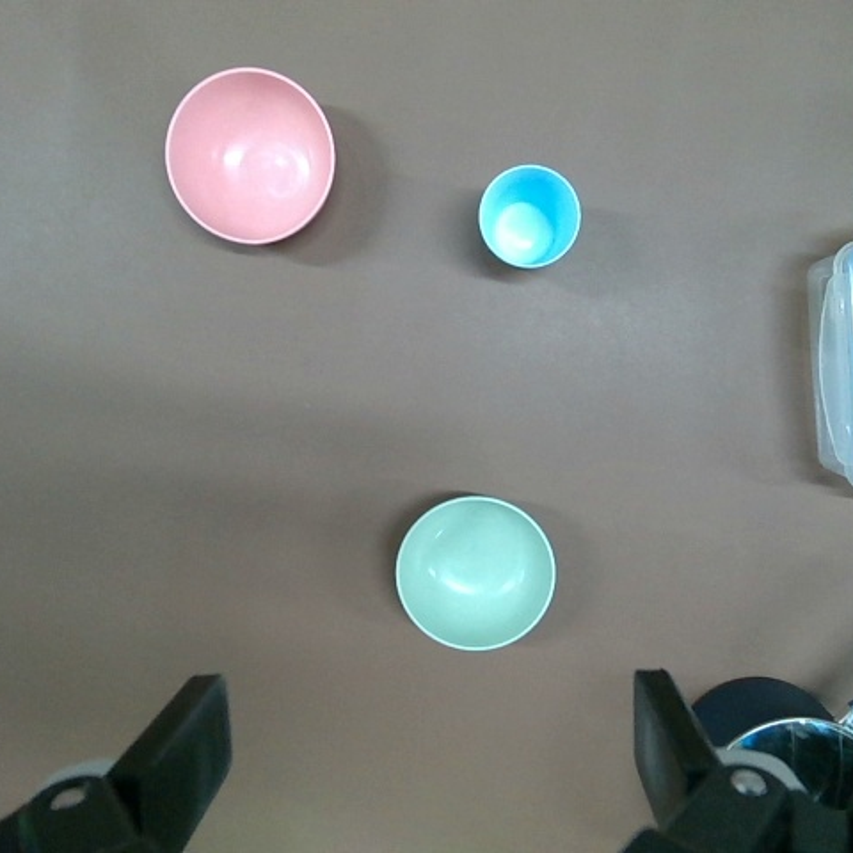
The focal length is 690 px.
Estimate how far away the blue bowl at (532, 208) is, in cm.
56.0
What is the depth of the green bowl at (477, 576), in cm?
60.3
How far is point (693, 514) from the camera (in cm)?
62.1
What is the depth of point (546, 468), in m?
0.619
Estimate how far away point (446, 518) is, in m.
0.617
